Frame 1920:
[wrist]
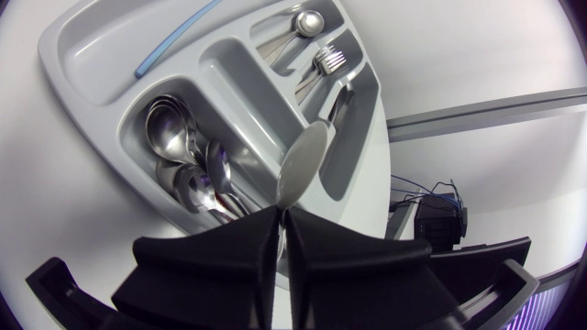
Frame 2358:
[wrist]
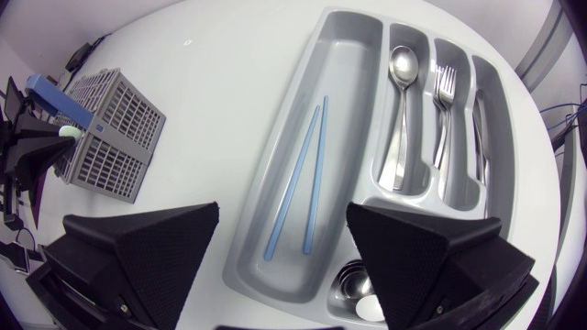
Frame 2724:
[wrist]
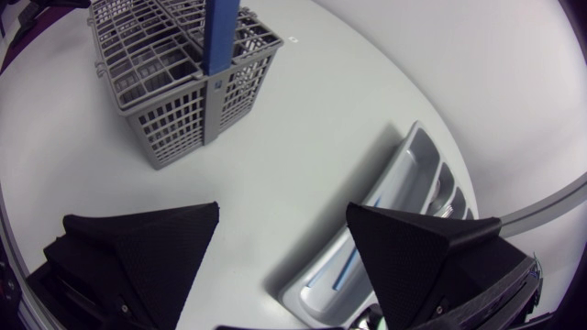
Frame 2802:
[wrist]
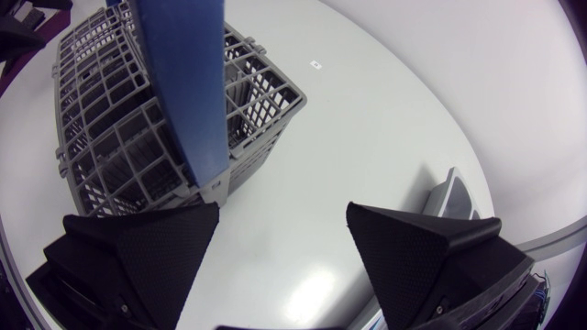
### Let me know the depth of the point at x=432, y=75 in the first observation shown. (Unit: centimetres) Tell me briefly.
55.8 centimetres.

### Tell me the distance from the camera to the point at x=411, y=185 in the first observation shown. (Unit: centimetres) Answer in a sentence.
It's about 101.7 centimetres away.

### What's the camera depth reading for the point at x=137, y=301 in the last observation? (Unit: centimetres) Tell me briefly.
3.5 centimetres, roughly.

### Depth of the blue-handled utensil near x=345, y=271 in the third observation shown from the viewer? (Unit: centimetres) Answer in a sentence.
The depth is 22.0 centimetres.

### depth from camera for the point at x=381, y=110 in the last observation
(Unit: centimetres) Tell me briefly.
32.8 centimetres or so.

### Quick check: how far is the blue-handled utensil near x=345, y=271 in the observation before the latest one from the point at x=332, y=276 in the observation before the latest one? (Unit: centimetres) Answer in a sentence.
My estimate is 1.8 centimetres.

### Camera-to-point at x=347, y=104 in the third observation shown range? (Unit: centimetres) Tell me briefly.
Approximately 34.6 centimetres.

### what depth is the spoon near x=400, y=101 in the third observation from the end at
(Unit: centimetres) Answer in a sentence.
I'd say 21.8 centimetres.

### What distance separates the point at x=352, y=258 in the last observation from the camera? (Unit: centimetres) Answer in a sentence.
I'd say 21.5 centimetres.

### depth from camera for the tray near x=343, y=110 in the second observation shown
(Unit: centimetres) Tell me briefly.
About 23.4 centimetres.

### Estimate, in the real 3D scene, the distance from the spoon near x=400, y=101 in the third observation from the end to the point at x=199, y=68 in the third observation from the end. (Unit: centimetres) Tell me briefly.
Roughly 30.9 centimetres in a straight line.

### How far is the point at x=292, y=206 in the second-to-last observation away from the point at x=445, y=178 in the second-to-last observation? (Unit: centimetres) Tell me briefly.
~31.4 centimetres

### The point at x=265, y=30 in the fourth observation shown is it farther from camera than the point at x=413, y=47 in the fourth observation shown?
no

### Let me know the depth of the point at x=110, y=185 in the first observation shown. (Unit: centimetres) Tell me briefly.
Looks like 9.9 centimetres.

